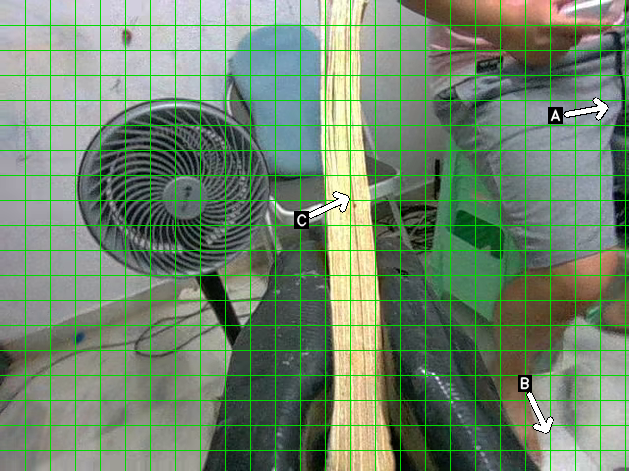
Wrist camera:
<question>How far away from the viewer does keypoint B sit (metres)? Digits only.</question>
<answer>0.835</answer>
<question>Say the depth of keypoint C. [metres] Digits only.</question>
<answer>0.081</answer>
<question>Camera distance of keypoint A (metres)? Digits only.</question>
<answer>0.672</answer>
